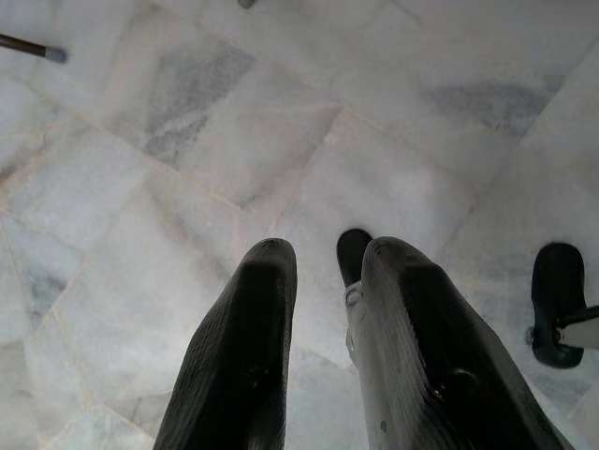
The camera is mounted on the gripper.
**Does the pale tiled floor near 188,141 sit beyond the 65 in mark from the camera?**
no

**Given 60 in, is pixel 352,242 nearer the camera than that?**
yes

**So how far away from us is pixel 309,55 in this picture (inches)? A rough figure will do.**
The distance between the lens and pixel 309,55 is 26 in.

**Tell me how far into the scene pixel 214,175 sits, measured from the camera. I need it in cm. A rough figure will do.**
Pixel 214,175 lies at roughly 69 cm from the camera.

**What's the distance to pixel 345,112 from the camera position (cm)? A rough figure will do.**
From the viewpoint of this photo, pixel 345,112 is 66 cm away.

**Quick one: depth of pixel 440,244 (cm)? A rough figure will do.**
The camera is separated from pixel 440,244 by 64 cm.

